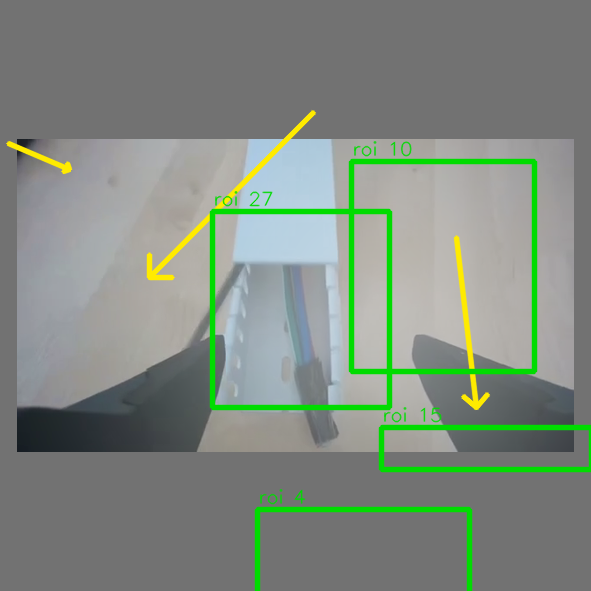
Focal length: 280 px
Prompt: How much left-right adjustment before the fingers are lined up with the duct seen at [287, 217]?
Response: left 1.5 cm

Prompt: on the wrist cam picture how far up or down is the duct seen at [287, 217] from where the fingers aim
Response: up 4.5 cm

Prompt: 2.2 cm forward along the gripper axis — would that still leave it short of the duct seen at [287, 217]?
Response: yes

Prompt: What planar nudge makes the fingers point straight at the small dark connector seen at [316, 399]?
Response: left 0.0 cm and down 4.2 cm

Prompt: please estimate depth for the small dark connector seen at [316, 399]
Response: around 14.4 cm

